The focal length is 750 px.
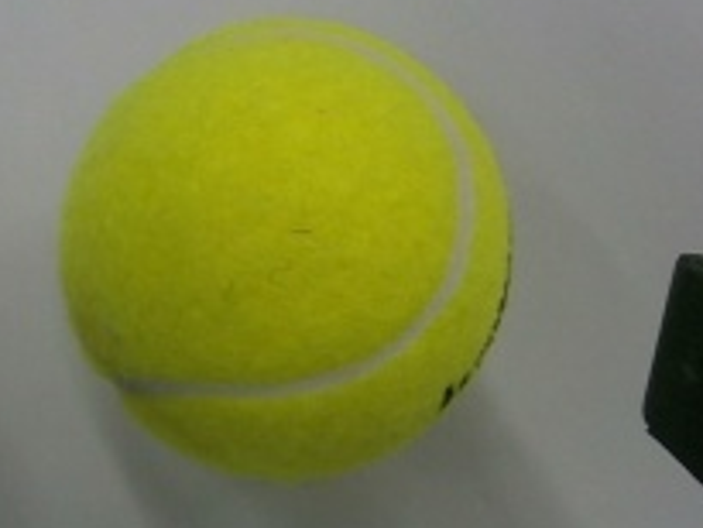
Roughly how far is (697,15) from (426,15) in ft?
0.19

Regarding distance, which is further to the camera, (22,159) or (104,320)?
(22,159)

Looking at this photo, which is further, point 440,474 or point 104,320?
point 440,474

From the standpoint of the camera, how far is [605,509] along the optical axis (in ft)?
0.46

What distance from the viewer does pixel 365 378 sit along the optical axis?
0.09 meters

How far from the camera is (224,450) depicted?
0.10 meters

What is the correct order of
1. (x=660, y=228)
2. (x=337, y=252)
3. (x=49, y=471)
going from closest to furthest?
(x=337, y=252) < (x=49, y=471) < (x=660, y=228)

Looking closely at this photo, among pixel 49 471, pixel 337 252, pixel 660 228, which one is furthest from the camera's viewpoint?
pixel 660 228

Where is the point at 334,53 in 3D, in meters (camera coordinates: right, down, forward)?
(-0.002, -0.026, 0.094)

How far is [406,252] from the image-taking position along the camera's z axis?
8.8cm

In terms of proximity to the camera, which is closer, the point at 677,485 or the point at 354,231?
the point at 354,231

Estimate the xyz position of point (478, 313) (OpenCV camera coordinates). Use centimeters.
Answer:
(1.6, 0.6, 9.8)

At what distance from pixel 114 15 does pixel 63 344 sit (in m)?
0.07

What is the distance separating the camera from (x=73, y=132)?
15.3 centimetres

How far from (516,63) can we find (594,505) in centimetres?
9.1

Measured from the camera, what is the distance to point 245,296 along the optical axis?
0.08 meters

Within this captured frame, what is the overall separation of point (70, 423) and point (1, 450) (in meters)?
0.01

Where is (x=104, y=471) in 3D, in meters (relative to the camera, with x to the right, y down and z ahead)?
(-0.046, 0.039, 0.134)

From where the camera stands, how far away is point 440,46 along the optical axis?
0.547 feet

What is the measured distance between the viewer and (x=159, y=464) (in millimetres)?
135

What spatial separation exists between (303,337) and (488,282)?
27mm

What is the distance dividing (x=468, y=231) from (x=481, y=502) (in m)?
0.07

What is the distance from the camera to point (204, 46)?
9.7 centimetres
